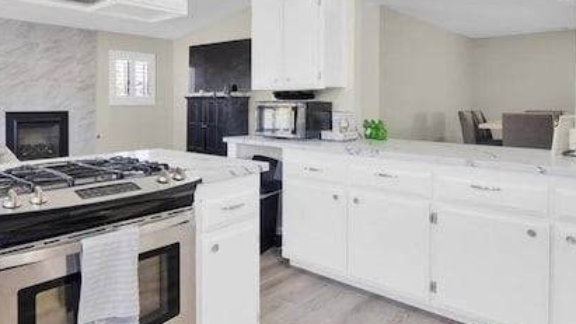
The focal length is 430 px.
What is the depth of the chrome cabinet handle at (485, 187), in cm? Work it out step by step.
Endpoints: (469, 186), (501, 190)
True size ~ 16.8 cm
Apparent size = sqrt((501 - 469)**2 + (190 - 186)**2) = 32 px
Distance from the camera = focal length * true size / apparent size = 430 * 16.8 / 32 = 225.8 cm
